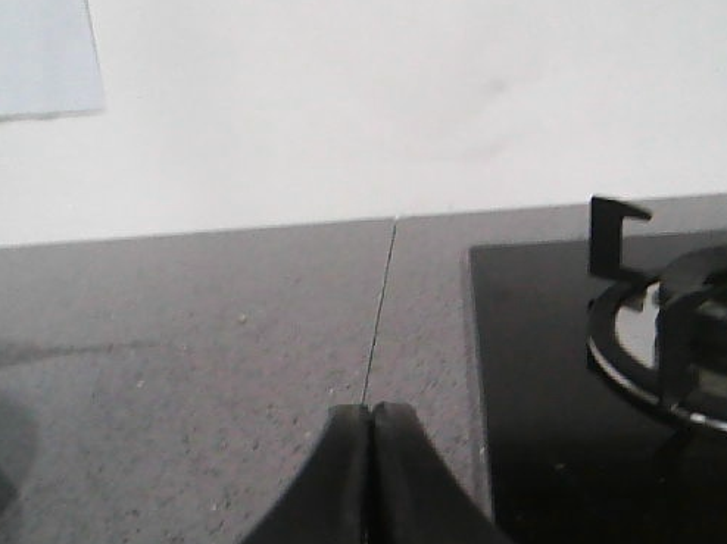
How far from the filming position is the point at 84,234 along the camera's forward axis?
2.216ft

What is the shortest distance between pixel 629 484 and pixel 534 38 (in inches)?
15.64

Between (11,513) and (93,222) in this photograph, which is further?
(93,222)

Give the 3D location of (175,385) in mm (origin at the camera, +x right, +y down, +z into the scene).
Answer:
(-103, 63, 404)

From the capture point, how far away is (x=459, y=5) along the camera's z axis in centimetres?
57.2

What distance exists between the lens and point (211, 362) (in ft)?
1.40

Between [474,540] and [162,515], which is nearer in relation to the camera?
[474,540]

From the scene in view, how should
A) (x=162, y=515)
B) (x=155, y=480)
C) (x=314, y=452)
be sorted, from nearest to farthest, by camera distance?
(x=314, y=452) → (x=162, y=515) → (x=155, y=480)

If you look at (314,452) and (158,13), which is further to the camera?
(158,13)

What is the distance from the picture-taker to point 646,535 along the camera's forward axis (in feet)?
0.84

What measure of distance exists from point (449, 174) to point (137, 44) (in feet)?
0.92

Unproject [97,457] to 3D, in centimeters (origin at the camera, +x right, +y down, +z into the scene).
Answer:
(-12.4, 8.7, 34.7)

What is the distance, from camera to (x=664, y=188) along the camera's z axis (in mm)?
607

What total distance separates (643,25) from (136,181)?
440 millimetres

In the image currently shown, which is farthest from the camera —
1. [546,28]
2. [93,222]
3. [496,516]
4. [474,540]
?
[93,222]

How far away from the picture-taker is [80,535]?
0.30 metres

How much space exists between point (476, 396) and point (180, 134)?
0.39 meters

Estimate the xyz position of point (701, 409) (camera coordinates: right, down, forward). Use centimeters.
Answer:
(14.5, 5.9, 31.3)

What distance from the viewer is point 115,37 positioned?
60.7 cm

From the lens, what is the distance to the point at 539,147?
0.60 m

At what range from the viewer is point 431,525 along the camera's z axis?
0.264ft

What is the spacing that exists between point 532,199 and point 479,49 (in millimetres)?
132

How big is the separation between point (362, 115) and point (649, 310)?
306mm
